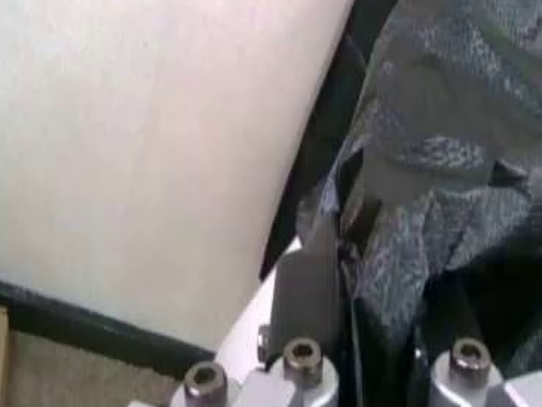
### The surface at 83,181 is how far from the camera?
Close to 42.3 centimeters.

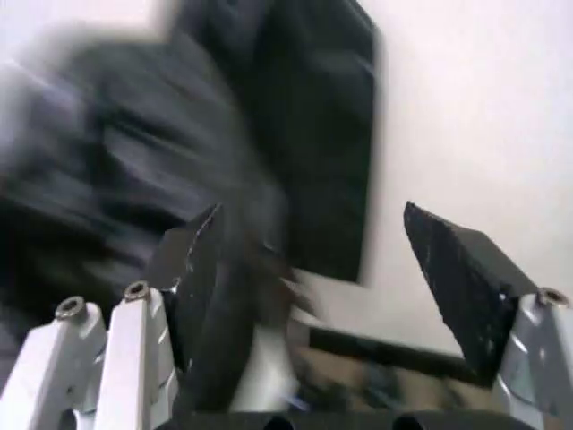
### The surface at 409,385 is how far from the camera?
Close to 50.9 centimeters.

